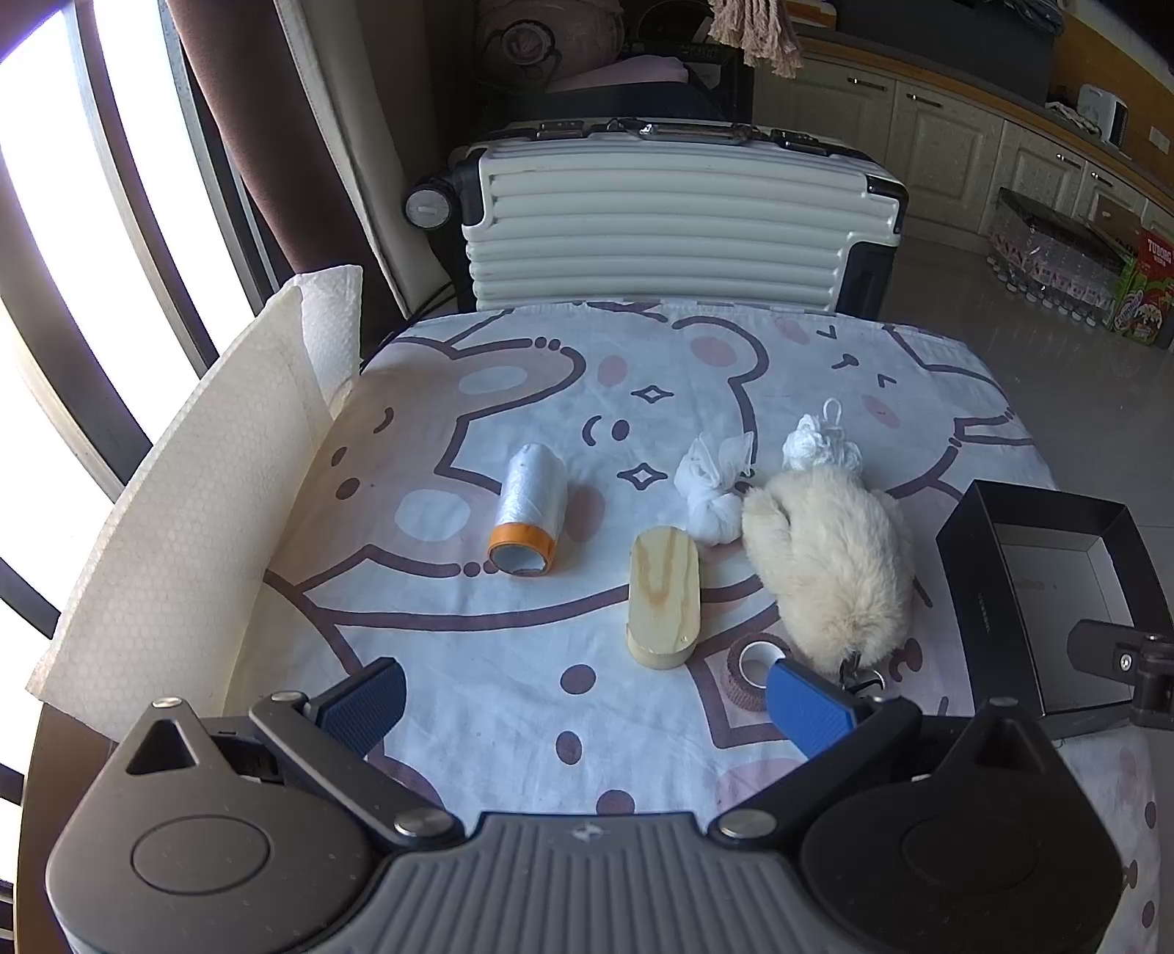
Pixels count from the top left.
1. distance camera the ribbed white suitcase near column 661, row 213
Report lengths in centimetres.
48.4 centimetres.
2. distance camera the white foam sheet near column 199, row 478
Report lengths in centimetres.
30.9 centimetres.
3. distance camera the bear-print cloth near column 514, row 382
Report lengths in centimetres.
50.5 centimetres.
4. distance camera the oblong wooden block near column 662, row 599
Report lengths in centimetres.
33.1 centimetres.
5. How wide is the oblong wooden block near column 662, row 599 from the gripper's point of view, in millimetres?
45 millimetres.
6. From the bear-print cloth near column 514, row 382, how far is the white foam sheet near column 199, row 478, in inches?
11.8 inches.
